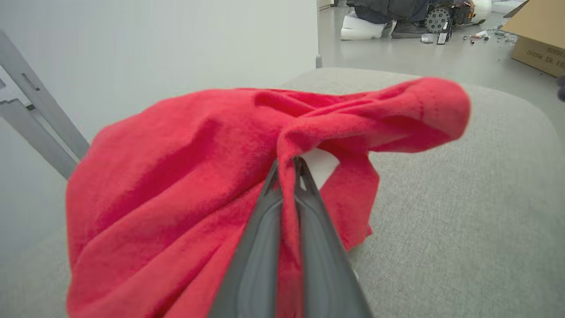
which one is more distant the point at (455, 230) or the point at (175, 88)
The more distant is the point at (175, 88).

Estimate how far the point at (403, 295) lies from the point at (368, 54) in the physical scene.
Looks like 1997 mm.

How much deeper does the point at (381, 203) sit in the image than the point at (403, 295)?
I'd say 60 mm.

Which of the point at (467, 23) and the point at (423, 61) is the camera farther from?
The point at (467, 23), by depth.

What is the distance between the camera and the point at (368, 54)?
Its depth is about 1797 mm.

